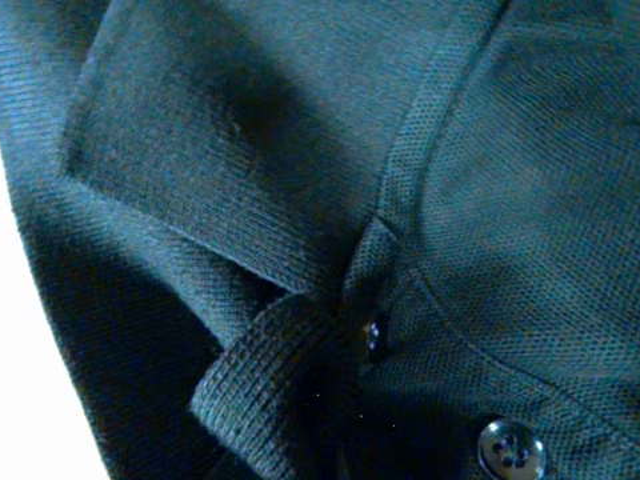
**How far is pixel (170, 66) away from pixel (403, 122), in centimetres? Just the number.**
4.6

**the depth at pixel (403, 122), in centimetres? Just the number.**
8.3

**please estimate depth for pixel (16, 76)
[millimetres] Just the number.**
89

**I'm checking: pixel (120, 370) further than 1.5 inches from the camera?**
Yep

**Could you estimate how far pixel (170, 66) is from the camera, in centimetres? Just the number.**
8.2

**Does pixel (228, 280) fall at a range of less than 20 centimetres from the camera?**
Yep

